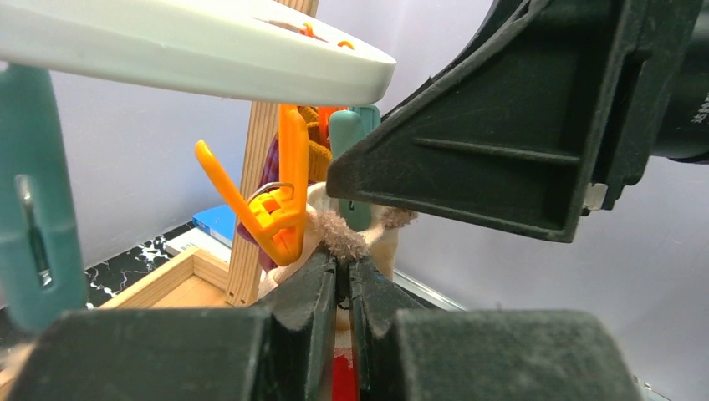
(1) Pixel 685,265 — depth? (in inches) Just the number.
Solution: 19.6
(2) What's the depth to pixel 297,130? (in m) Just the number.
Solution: 0.115
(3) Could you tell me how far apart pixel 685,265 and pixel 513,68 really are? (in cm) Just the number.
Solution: 58.9
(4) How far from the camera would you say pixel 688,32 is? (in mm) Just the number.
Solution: 96
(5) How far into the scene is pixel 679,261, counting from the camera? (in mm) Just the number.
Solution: 500
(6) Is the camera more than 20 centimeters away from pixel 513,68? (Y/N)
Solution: N.
